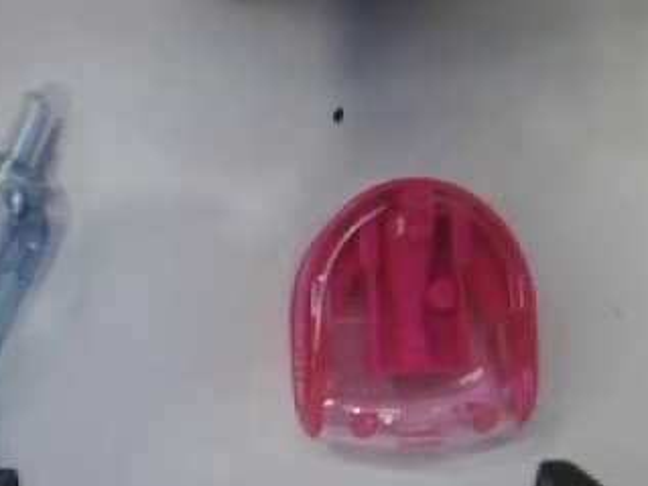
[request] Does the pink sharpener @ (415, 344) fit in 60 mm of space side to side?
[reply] Yes
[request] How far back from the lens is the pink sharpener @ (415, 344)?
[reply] Approximately 15.1 cm
